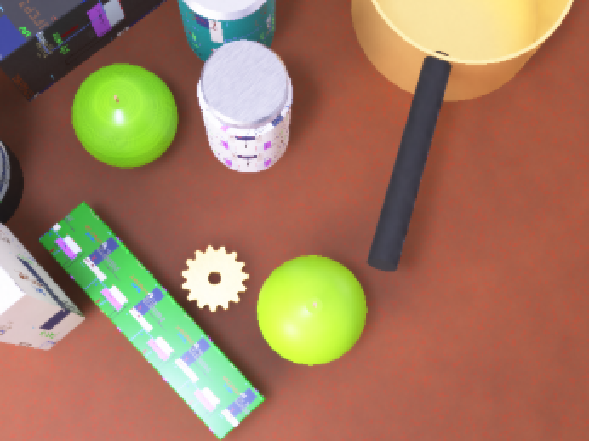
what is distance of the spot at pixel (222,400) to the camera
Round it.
~27 inches
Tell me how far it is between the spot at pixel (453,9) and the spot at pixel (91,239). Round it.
~14 inches
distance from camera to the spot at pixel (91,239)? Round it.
~27 inches
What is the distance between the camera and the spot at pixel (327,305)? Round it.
~26 inches
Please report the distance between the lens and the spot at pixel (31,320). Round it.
~24 inches
